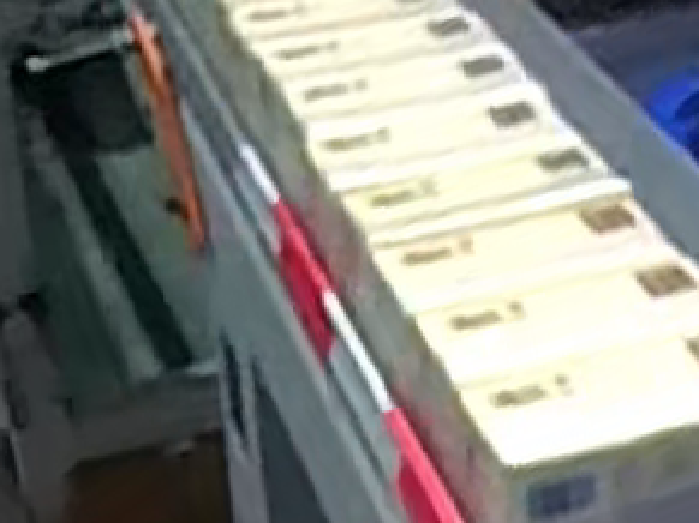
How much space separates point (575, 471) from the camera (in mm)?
636

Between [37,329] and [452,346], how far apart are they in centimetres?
73.1

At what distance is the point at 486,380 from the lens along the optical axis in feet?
2.188

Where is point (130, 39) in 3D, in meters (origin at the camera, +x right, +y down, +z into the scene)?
(-0.133, -0.136, 1.109)

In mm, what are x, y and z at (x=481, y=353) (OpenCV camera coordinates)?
(50, 35, 685)

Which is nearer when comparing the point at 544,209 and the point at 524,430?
the point at 524,430

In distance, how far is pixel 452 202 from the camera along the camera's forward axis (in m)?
0.786

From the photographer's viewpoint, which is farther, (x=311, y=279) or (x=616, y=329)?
(x=311, y=279)

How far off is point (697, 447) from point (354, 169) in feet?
0.795

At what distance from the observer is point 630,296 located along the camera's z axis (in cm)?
70.3

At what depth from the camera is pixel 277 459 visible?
107.9 centimetres

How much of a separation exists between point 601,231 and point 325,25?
0.823 feet

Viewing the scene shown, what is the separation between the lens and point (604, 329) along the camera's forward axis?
0.686 m

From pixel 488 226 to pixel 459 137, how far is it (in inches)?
3.03

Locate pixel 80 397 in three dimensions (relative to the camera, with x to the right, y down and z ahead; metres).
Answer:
(-0.205, 0.103, 1.398)

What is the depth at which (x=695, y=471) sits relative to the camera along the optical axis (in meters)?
0.647

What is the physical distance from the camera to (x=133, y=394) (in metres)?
1.399

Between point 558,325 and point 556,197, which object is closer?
point 558,325

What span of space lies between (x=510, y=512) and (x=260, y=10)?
0.412 m

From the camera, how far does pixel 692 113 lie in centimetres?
132.6

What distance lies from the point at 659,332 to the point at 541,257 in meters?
0.079
